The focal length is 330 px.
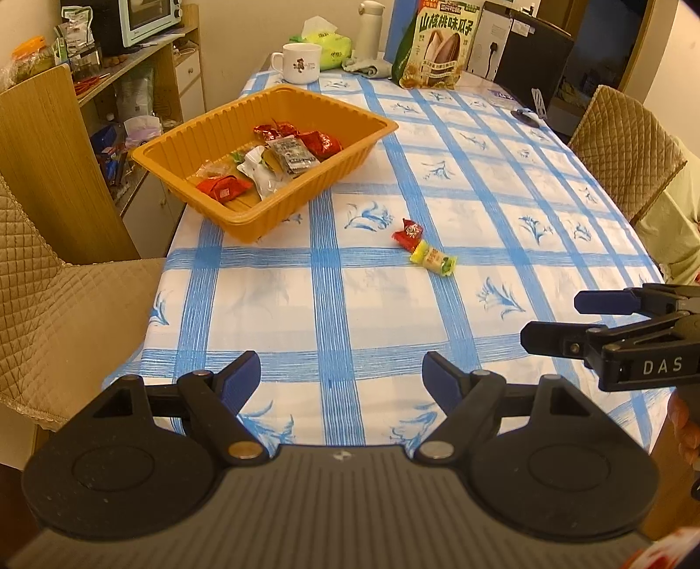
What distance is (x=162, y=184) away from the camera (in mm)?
1003

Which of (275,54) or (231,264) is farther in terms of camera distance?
(275,54)

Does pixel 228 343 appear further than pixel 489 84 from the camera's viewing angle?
No

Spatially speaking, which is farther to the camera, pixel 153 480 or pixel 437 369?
pixel 437 369

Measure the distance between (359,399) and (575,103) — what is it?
3.873 metres

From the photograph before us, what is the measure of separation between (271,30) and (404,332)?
4.638 ft

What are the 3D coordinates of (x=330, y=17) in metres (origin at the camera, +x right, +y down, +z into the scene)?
(-0.048, -1.093, 1.054)

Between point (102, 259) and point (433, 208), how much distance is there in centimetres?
97.9

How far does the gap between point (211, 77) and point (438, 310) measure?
4.967 ft

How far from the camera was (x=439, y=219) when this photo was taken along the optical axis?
0.383 metres

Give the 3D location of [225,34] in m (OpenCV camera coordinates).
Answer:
(-0.507, -1.063, 1.072)

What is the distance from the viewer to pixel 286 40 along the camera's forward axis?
113.3cm

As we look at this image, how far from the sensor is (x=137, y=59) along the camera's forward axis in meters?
0.651

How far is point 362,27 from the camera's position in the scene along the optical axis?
28.32 inches

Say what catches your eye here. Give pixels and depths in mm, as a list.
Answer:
- tablecloth (481, 184): 447 mm
- orange tray (197, 150): 380 mm

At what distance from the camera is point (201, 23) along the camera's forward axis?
1003 mm

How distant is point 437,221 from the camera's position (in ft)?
1.246

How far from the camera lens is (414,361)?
0.878 feet
